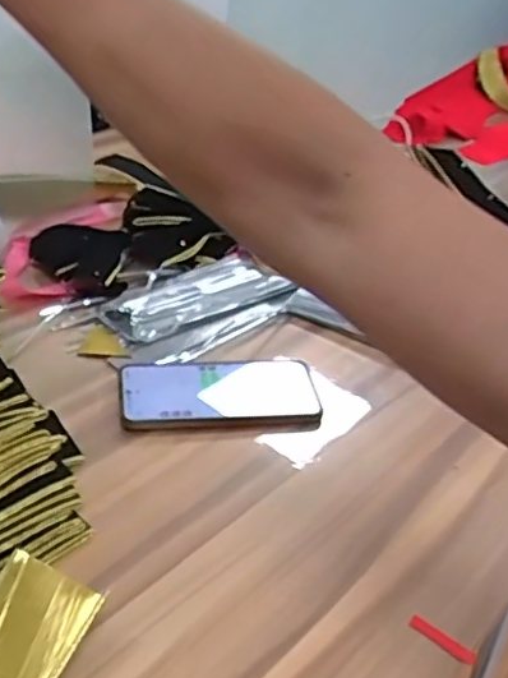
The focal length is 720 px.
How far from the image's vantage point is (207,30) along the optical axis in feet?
0.974

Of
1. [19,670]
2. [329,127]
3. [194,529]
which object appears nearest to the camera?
[329,127]

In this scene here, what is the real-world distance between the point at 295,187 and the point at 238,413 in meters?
0.315

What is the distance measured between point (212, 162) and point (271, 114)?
0.032 meters

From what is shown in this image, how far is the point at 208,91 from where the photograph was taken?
0.294 metres

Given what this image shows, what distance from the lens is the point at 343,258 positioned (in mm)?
288

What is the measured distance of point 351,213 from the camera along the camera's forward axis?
286 millimetres

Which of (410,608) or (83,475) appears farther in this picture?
(83,475)

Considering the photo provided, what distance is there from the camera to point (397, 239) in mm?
279

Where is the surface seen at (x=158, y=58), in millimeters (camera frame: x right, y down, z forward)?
(-39, -113, 300)

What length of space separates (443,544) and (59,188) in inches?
23.69

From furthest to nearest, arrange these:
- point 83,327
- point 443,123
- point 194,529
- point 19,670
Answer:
point 443,123 → point 83,327 → point 194,529 → point 19,670

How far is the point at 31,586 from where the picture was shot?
394 mm

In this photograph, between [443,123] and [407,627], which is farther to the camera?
[443,123]

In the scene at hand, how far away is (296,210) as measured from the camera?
29.9cm

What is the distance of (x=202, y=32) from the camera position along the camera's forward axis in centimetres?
29.7

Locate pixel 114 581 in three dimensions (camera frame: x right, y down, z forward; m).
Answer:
(-0.091, 0.158, 0.453)

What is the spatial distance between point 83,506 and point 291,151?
12.03 inches

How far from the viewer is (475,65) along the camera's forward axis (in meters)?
1.461

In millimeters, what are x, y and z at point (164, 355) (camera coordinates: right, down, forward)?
(-84, 16, 663)

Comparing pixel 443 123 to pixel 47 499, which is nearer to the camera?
pixel 47 499

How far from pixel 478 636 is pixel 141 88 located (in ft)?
1.229

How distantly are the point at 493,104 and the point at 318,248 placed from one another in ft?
4.209
